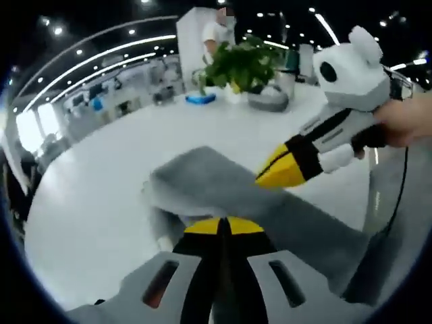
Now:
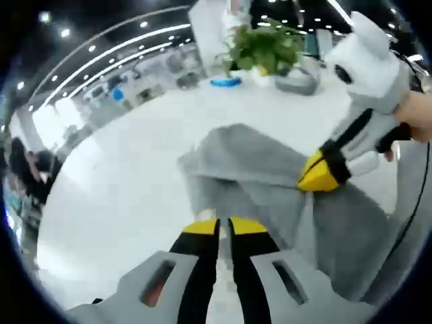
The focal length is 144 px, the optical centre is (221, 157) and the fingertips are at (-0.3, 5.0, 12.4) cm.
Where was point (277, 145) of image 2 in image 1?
[237, 169]
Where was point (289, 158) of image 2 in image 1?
[246, 181]
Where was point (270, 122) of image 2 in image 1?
[235, 142]
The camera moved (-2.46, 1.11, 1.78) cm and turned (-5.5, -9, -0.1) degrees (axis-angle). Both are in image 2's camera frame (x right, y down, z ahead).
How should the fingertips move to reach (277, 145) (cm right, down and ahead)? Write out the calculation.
Same point in image 1: (237, 169)
Lens distortion: too large to triangulate
Depth ≈ 22.8 cm
Right of the camera ≈ 9.4 cm
Down from the camera ≈ -2.0 cm
From the fingertips = (right, down, depth) - fingertips = (9.4, -2.0, 22.8) - (-0.3, 5.0, 12.4) = (9.7, -7.0, 10.4) cm
Between the fingers? no
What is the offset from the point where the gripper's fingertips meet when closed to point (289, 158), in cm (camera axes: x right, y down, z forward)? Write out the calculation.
Same point in image 1: (246, 181)
Lens distortion: too large to triangulate
Depth ≈ 20.1 cm
Right of the camera ≈ 10.5 cm
Down from the camera ≈ 0.2 cm
From the fingertips = (right, down, depth) - fingertips = (10.5, 0.2, 20.1) - (-0.3, 5.0, 12.4) = (10.8, -4.8, 7.7) cm
Between the fingers? no
